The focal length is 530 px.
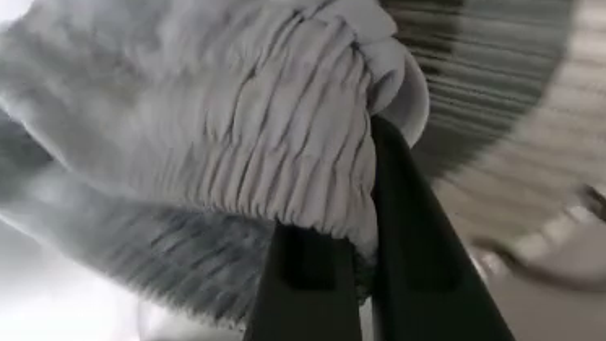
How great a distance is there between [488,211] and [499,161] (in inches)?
4.23

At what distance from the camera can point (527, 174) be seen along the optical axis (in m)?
0.51

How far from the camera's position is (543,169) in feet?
1.68

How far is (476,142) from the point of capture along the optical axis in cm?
59.3

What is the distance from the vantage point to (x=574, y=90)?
1.940ft

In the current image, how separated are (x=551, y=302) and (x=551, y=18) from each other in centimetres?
57.8

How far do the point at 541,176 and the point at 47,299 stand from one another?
0.61m

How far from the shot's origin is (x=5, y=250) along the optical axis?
639 millimetres

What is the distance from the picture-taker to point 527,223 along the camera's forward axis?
0.43m

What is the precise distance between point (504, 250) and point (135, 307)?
0.55 meters

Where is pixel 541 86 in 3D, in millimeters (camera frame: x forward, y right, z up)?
(618, 284, 100)

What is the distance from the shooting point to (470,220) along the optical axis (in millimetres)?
450

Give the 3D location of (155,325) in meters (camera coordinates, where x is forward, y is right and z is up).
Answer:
(0.781, -0.217, -0.227)

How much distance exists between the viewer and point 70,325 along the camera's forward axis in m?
0.71

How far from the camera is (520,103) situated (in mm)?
619

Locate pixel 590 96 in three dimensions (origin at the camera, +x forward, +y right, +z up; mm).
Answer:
(575, 319, 82)

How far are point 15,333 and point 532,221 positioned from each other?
0.63 m
